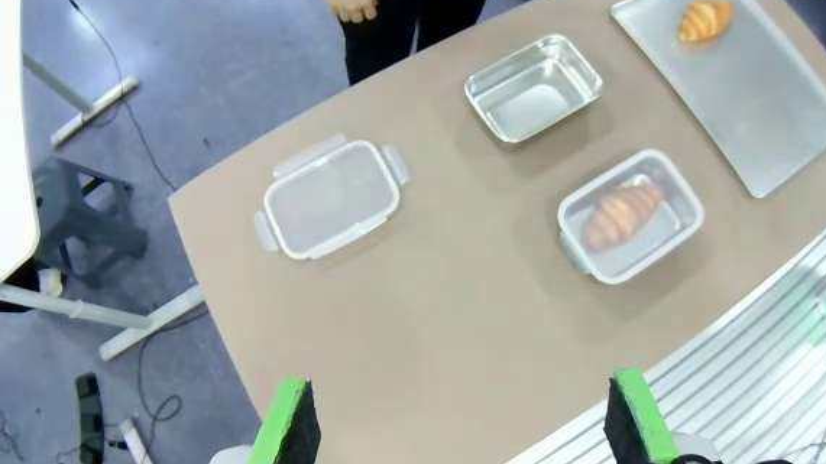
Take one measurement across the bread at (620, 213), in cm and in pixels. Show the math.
Actual span ~ 6.6 cm
Endpoints: (609, 194), (634, 235)
Span in the image = sqrt((634 - 609)**2 + (235 - 194)**2) = 48 px
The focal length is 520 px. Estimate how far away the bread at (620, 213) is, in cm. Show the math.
Distance from the camera = focal length * actual span / span in the image = 520 * 6.6 / 48 = 71.5 cm
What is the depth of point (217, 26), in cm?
189.3
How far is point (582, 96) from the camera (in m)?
0.776
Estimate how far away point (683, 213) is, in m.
0.709
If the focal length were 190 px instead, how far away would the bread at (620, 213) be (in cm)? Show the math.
Distance from the camera = focal length * actual span / span in the image = 190 * 6.6 / 48 = 26.1 cm
